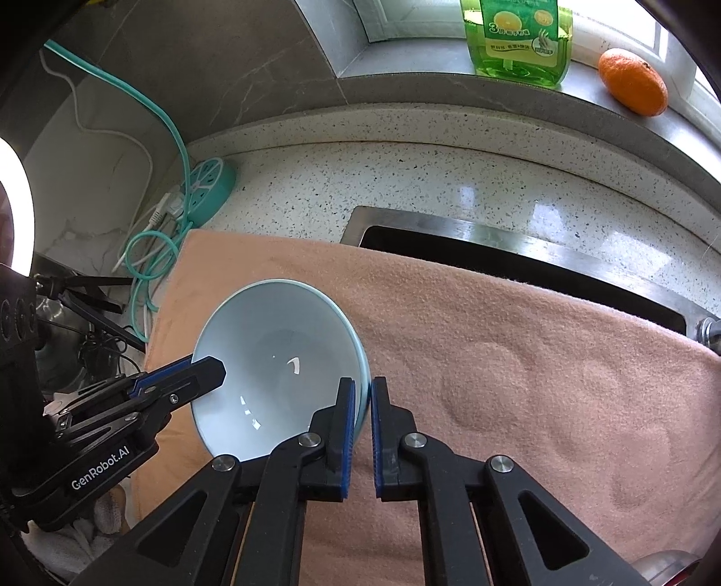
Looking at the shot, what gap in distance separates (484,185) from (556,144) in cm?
8.9

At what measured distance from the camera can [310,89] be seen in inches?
9.06

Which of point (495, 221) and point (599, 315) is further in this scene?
point (495, 221)

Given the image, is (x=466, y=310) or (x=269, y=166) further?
(x=269, y=166)

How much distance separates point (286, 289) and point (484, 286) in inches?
4.68

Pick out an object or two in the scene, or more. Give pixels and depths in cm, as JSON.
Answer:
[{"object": "bowl", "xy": [280, 360], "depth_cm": 15.8}, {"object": "towel", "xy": [517, 360], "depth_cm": 14.7}]

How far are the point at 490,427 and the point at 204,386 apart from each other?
0.541 feet

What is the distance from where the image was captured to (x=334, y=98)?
237 mm

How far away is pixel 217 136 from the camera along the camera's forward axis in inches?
12.79

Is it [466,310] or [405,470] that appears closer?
[405,470]

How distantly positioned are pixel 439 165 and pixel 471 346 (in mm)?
186

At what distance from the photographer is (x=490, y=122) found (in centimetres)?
19.1

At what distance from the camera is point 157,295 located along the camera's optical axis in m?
0.329

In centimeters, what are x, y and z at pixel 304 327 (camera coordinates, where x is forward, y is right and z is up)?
(14.6, -3.1, -0.8)

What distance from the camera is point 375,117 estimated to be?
0.237 meters

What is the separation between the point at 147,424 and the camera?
0.275 ft

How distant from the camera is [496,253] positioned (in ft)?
0.654

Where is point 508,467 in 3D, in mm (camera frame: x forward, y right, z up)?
(62, 42, -44)
